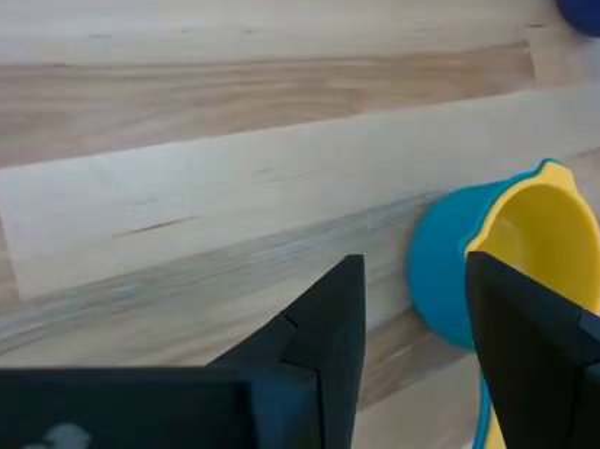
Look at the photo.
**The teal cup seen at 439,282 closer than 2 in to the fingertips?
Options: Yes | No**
No

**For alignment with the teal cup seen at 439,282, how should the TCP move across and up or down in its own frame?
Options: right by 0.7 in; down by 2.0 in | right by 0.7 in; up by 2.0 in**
right by 0.7 in; down by 2.0 in

